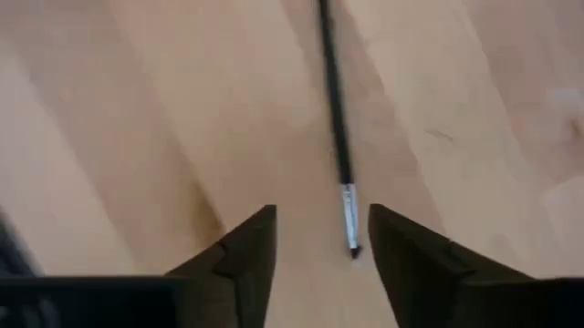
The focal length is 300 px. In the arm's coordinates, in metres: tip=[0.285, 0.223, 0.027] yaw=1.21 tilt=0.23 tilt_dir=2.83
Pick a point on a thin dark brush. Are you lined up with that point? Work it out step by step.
Thin dark brush: pixel (333, 108)
Going straight down, the gripper lands at: (316, 196)
Gap right in the image ~ 0.008 m
Gap up in the image ~ 0.041 m
Image right, in the arm's axes = (cos(yaw), sin(yaw)) = (cos(1.21), sin(1.21)) = (0.353, 0.936)
Image up, in the arm's axes = (-sin(yaw), cos(yaw)) = (-0.936, 0.353)
Move = gap right * image right + gap up * image up = 0.008 * (0.353, 0.936) + 0.041 * (-0.936, 0.353) = (-0.036, 0.022) m
New position = tip + move = (0.285, 0.223) + (-0.036, 0.022) = (0.249, 0.245) m
Length of the move = sqrt((-0.036)**2 + 0.022**2) = 0.042 m
Lined up (within 0.02 m)? 0.042 >= 0.02, so no
